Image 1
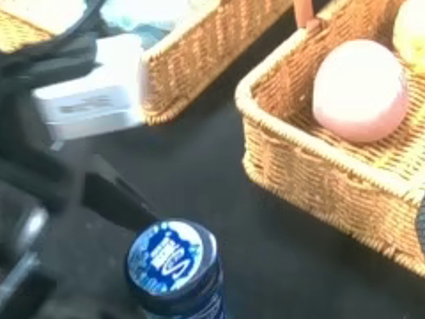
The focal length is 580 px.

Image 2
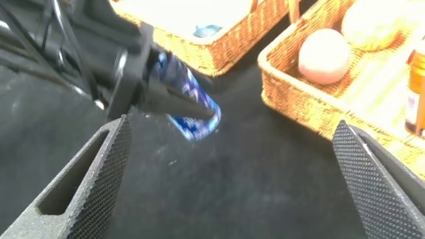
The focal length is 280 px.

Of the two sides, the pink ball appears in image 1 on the right.
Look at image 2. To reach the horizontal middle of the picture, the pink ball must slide left.
